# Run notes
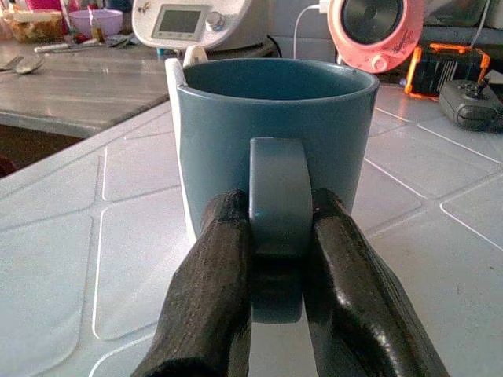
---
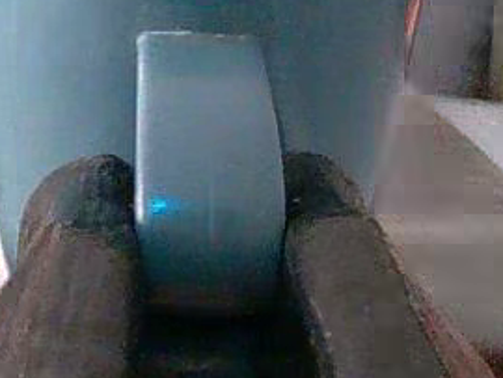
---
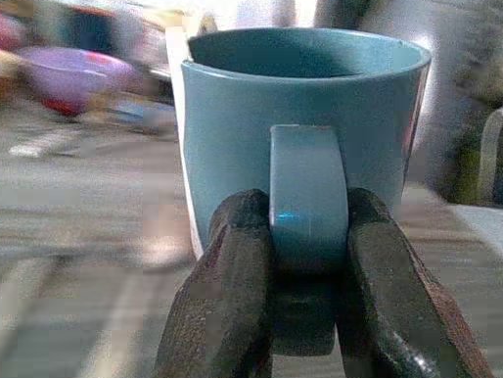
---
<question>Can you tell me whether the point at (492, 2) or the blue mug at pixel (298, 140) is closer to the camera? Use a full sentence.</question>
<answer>Of the point at (492, 2) and the blue mug at pixel (298, 140), nearest the camera position is the blue mug at pixel (298, 140).</answer>
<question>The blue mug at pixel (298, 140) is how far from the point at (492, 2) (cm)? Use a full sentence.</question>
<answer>The blue mug at pixel (298, 140) lies at a distance from the point at (492, 2) of about 72.6 centimeters.</answer>
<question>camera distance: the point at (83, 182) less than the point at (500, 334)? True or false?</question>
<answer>False.</answer>
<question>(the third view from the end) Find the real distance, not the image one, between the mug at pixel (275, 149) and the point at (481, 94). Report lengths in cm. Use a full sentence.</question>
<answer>distance from the mug at pixel (275, 149) to the point at (481, 94) is roughly 32.6 centimeters</answer>
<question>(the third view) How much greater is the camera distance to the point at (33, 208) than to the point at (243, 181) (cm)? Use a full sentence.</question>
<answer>Compared with the point at (243, 181), the point at (33, 208) is farther from the lens by 20.4 centimeters.</answer>
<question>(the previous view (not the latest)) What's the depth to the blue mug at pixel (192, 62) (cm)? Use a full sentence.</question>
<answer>The blue mug at pixel (192, 62) sits 8.6 centimeters from the camera.</answer>
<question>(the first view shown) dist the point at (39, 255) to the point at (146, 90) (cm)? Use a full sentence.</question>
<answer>The vector from the point at (39, 255) to the point at (146, 90) has a length of 32.2 centimeters.</answer>
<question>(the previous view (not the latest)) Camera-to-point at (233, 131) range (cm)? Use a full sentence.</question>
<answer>The camera is separated from the point at (233, 131) by 7.8 centimeters.</answer>
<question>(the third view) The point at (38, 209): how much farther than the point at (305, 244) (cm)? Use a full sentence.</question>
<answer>From the viewpoint, the point at (38, 209) is farther than the point at (305, 244) by approximately 23.2 centimeters.</answer>
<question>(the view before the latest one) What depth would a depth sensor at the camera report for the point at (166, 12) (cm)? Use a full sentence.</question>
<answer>The point at (166, 12) sits 8.9 centimeters from the camera.</answer>
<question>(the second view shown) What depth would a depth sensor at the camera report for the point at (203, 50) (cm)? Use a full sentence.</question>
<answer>Looking through the camera, the point at (203, 50) is about 8.7 centimeters away.</answer>
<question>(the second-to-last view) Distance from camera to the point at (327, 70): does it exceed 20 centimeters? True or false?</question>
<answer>False.</answer>
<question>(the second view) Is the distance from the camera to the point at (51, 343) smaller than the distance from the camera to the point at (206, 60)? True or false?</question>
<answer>True.</answer>
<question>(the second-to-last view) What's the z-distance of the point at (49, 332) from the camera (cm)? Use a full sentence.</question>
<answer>Relative to the camera, the point at (49, 332) sits at a depth of 6.0 centimeters.</answer>
